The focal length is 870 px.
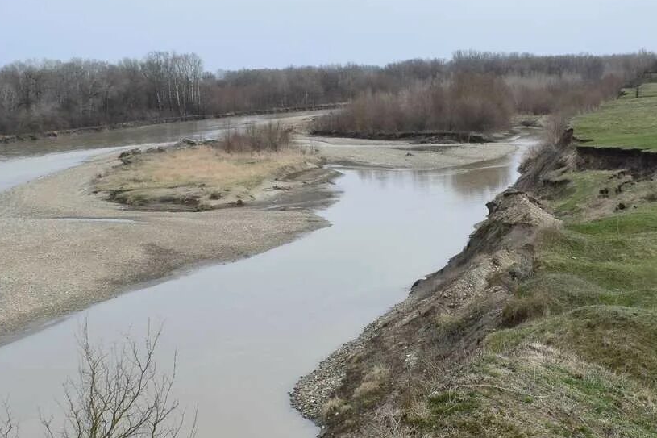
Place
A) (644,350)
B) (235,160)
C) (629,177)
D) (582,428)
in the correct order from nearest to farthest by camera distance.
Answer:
(582,428) < (644,350) < (629,177) < (235,160)

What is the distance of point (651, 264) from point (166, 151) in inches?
2142

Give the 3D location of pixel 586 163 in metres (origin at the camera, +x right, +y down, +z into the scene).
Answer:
(10.66, -2.29, 35.04)

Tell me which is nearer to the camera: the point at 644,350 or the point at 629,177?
the point at 644,350

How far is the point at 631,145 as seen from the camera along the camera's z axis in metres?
33.5

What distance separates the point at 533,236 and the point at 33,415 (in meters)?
10.8

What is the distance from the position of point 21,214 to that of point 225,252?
16.2 m

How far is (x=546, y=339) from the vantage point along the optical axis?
35.9ft

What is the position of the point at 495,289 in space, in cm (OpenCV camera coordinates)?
(317, 133, 1620)

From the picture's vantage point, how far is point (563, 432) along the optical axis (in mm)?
7161

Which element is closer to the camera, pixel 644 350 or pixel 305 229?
pixel 644 350

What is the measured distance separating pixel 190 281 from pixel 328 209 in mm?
15876

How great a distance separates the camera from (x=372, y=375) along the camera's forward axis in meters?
15.6

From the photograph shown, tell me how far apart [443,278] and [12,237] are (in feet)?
65.9

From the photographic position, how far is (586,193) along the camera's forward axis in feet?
97.4

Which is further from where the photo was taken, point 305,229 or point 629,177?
point 305,229

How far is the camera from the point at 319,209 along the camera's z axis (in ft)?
144

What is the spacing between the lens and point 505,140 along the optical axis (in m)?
75.2

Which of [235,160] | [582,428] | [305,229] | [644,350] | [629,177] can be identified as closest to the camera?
[582,428]

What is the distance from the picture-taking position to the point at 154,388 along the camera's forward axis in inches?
687

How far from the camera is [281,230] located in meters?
37.2

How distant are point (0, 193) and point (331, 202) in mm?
19776

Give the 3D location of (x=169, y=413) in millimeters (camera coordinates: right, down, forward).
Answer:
(-2726, 3424, 15728)
